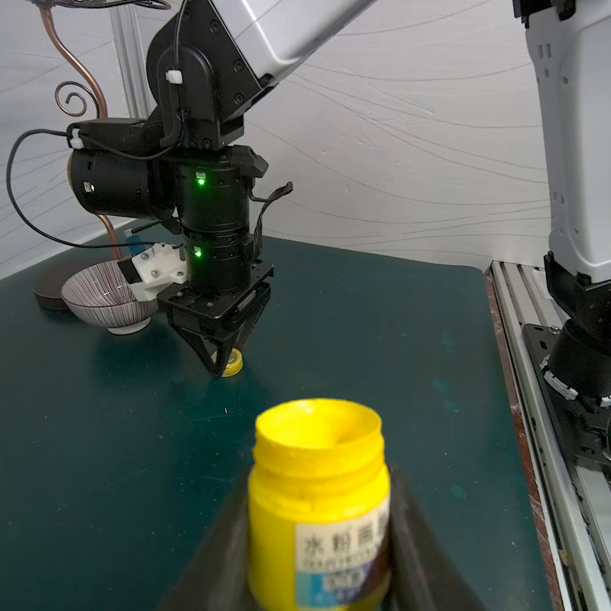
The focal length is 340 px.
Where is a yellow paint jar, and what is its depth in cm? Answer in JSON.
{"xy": [318, 480], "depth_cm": 6.7}
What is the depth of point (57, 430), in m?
0.30
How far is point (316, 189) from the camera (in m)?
0.66
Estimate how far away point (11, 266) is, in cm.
53.0
